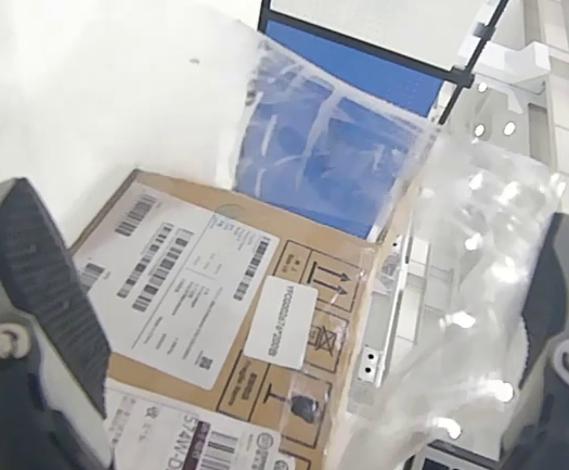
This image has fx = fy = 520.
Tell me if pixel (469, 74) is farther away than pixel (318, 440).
yes
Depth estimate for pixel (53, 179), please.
~23.7 centimetres
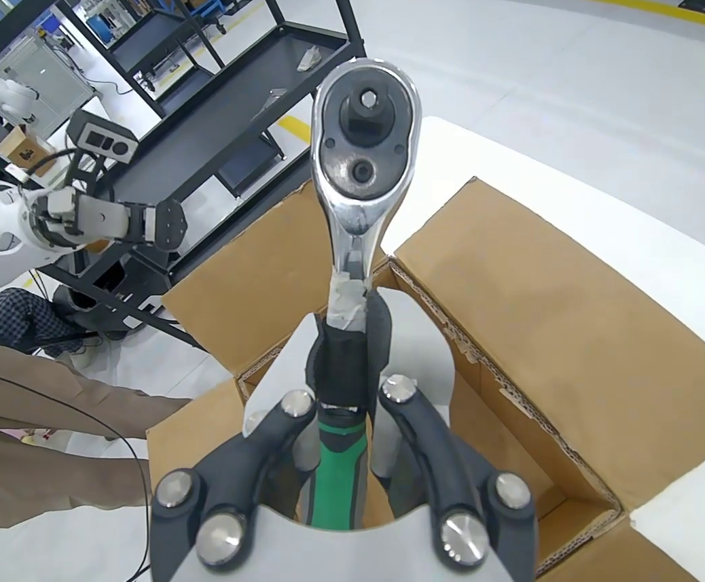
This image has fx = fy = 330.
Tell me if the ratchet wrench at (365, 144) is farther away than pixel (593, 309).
no
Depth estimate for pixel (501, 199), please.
~34.6 centimetres
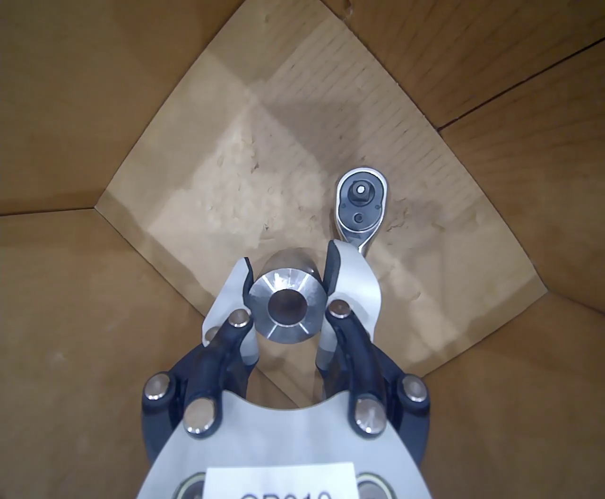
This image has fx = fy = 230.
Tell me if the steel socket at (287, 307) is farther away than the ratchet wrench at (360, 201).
no
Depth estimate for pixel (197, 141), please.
~17.1 centimetres
